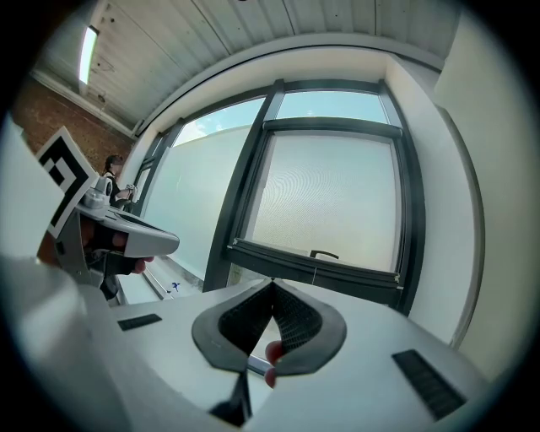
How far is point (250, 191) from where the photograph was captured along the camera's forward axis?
2.280 ft

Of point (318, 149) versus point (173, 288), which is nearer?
point (318, 149)

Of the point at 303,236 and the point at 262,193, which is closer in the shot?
the point at 303,236

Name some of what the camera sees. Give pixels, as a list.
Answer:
- person (110,173)

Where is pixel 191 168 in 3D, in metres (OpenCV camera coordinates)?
(-0.779, -0.465, 1.063)

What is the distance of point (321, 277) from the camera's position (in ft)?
1.570

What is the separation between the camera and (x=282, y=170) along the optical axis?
28.70 inches

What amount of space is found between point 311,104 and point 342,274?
3.844 ft

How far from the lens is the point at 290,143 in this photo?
0.757 metres

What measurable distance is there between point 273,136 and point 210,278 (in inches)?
38.04

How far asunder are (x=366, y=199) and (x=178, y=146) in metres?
2.086

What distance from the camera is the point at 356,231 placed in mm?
534

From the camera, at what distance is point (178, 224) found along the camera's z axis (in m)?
0.959

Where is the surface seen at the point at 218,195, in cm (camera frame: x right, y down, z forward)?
(-36.5, -14.6, 83.0)

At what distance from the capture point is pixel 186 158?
1.153m

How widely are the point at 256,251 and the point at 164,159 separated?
1.984 meters

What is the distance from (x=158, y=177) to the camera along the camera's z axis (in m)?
1.380

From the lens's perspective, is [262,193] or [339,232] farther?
[262,193]
